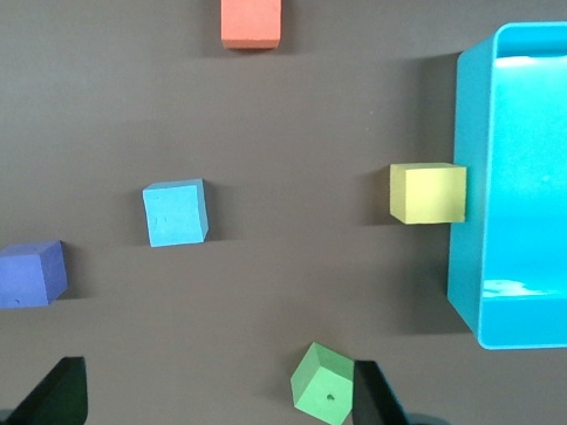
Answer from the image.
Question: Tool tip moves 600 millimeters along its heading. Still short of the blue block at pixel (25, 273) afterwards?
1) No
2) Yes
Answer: 1

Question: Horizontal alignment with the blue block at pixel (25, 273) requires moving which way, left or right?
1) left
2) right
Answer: 1

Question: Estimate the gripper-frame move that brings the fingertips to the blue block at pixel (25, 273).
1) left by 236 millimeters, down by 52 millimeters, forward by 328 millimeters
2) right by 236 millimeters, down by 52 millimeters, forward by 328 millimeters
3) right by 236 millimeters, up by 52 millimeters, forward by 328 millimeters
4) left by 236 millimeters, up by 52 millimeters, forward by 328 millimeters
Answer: 1

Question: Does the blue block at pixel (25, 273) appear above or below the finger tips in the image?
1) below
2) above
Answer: 2

